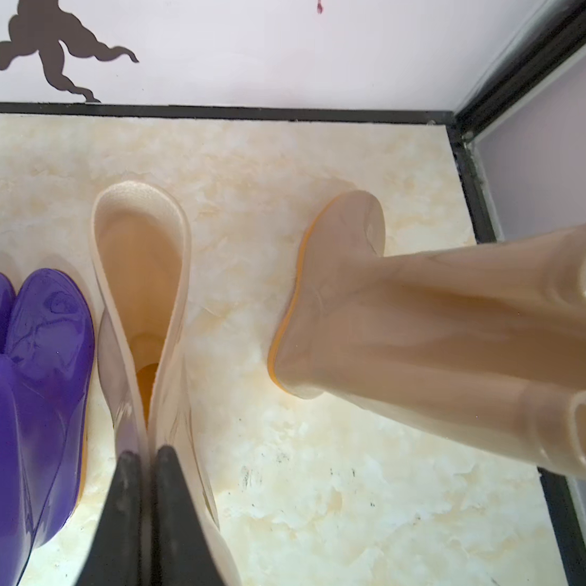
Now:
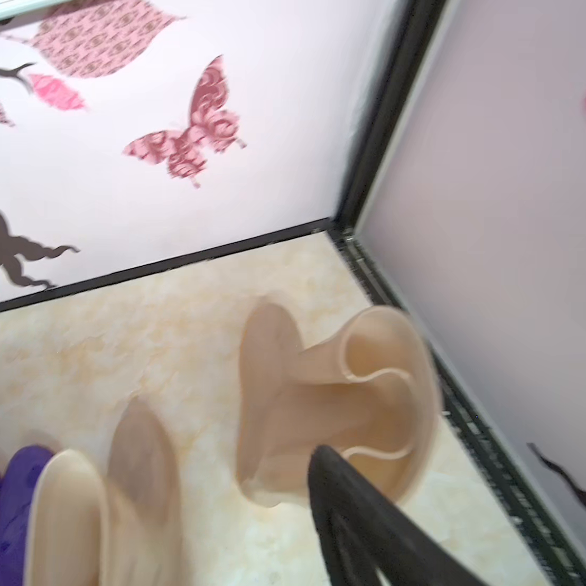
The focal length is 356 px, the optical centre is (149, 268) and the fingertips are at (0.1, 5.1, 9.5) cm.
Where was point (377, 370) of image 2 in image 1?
out of view
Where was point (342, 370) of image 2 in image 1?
[581, 285]
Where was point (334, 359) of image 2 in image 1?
[562, 269]
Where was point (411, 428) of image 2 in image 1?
out of view
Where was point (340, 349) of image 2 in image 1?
out of view
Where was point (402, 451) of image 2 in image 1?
out of view
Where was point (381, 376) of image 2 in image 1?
out of view
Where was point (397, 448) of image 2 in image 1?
out of view
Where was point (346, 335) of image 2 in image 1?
out of view
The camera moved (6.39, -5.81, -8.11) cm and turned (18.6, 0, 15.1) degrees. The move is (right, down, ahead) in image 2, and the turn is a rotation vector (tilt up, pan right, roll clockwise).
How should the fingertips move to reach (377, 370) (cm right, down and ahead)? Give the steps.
Same point in image 1: out of view, so can't triangulate
Depth ≈ 24.1 cm
Right of the camera ≈ 15.5 cm
Down from the camera ≈ 6.5 cm
From the fingertips = (right, down, depth) − fingertips = (15.5, 6.5, 24.1) − (0.1, 5.1, 9.5) = (15.4, 1.4, 14.6) cm
Would the fingertips close on that exact spot? no
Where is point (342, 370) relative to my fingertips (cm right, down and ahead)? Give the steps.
Same point in image 1: (581, 285)
Lens distortion: small
Corrected for the turn = (581, 285) rotated by (-18.6, 0, -15.1) degrees = (593, 285)
Parallax in x = 593 − 342 = 251 px
Pixels from centre = 593 − 149 = 444 px
Depth = (focal length × move right − pixels from centre × move ahead) ÷ parallax = (356 × 6.39 − 444 × (-8.11)) ÷ 251 = (2274.84 − (-3600.84)) ÷ 251 = 5875.68 ÷ 251 = 23.4 cm
Right of the camera ≈ 12.7 cm
Down from the camera ≈ 6.3 cm
From the fingertips = (right, down, depth) − fingertips = (12.7, 6.3, 23.4) − (0.1, 5.1, 9.5) = (12.6, 1.2, 13.9) cm
Would the fingertips close on that exact spot? no
